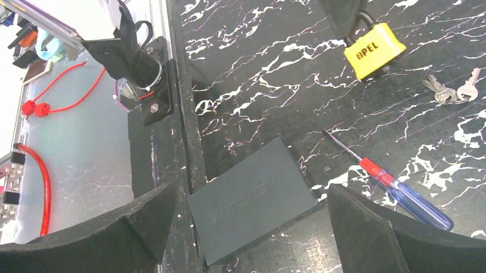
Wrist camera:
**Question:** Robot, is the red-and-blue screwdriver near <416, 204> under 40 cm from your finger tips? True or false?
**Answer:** true

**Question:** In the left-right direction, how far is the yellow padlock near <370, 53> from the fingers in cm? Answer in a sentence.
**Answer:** The off-center distance of the yellow padlock near <370, 53> from the gripper centerline is 12.3 cm to the right.

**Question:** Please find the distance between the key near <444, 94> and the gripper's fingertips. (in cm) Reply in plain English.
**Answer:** Straight-line range from the fingertips to the key near <444, 94>: 27.3 cm.

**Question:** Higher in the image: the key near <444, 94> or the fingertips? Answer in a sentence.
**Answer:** In the image, the key near <444, 94> appears higher than the fingertips.

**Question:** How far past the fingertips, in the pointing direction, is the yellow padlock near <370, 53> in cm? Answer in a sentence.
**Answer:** Along the gripper's pointing direction, the yellow padlock near <370, 53> lies ahead of the fingertips by 16.2 cm.

